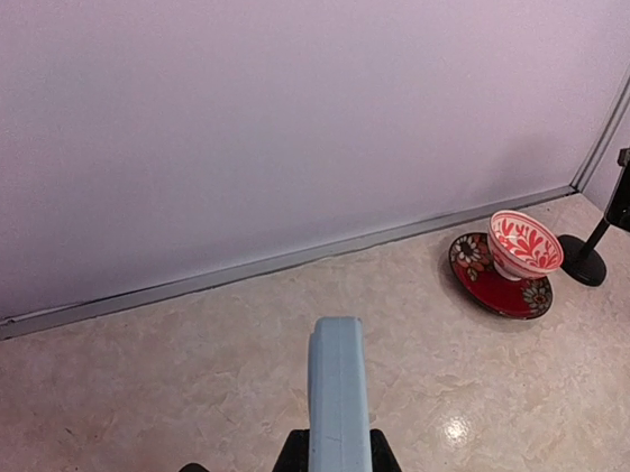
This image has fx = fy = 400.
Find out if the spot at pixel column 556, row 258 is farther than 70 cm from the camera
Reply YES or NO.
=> NO
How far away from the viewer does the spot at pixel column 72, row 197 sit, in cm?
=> 31.1 cm, roughly.
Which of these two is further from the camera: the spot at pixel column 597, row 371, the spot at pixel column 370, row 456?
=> The spot at pixel column 597, row 371, it's more distant.
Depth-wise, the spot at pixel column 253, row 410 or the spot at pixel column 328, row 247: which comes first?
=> The spot at pixel column 253, row 410 is closest.
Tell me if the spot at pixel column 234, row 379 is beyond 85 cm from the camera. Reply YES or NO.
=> NO
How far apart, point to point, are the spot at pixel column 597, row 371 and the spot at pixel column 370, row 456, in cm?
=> Best guess: 50.0 cm.
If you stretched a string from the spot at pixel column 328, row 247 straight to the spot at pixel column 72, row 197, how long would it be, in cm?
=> It's about 31.3 cm.
